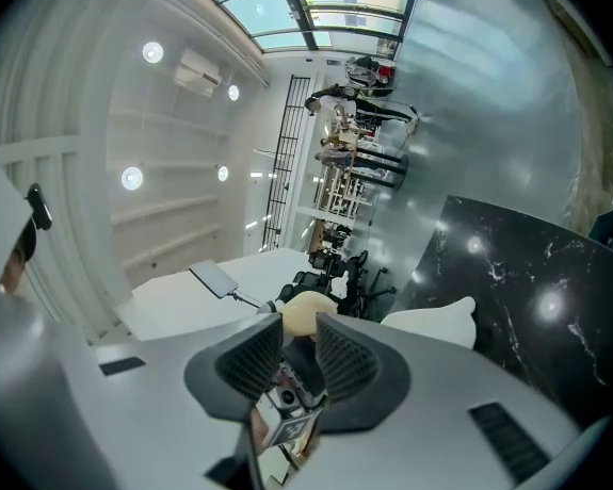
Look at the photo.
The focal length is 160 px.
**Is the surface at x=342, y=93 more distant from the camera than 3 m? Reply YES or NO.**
NO

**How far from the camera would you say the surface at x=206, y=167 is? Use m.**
It's about 4.755 m away.

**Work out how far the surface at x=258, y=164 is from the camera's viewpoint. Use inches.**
224.9 in, roughly.

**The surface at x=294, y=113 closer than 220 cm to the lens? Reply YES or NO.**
NO

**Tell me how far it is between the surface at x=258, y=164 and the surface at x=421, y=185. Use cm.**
About 584.9 cm apart.

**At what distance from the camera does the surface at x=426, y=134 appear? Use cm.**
Its depth is about 141.6 cm.

